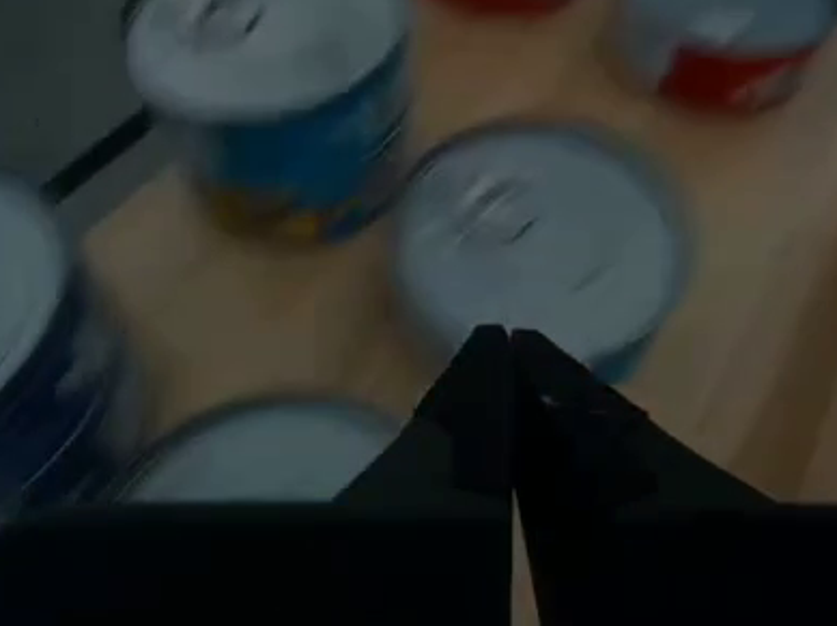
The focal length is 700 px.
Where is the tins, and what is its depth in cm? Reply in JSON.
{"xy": [543, 239], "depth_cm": 19.2}
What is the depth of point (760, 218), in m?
0.24
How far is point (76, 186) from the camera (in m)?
1.44
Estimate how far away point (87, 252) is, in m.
0.23
